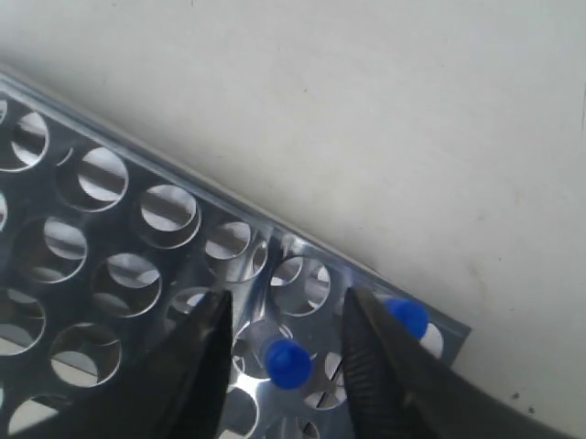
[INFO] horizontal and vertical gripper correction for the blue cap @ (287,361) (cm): 0.0 left, then 1.3 down
